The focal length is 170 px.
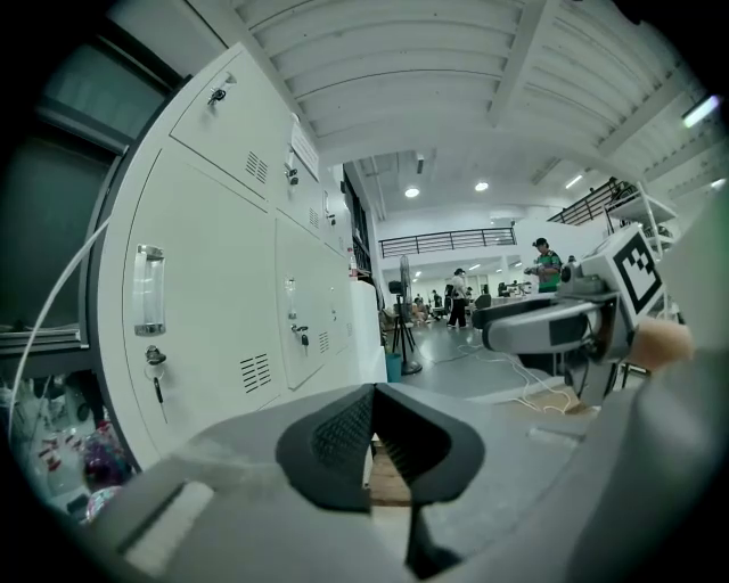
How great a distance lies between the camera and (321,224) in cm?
65.2

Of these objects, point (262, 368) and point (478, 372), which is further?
point (478, 372)

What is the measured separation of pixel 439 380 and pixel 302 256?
1773mm

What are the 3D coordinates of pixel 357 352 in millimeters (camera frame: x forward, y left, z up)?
(909, 70, -304)

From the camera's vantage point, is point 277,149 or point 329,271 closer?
point 277,149

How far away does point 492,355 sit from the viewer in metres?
1.93

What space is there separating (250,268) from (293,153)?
0.45m

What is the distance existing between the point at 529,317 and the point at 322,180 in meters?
0.87

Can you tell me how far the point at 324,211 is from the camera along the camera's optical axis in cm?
68.2

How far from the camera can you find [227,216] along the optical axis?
24.1 centimetres

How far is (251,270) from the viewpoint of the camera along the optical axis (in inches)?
11.72

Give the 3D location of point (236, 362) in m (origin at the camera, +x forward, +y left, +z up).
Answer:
(0.238, 0.226, -0.112)

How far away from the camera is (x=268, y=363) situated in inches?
12.22

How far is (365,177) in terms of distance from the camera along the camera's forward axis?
4395 mm

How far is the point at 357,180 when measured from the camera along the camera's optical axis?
4.25 m

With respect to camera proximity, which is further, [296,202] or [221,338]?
[296,202]

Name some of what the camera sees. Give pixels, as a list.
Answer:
- key (154, 364)

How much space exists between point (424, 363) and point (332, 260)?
6.411ft
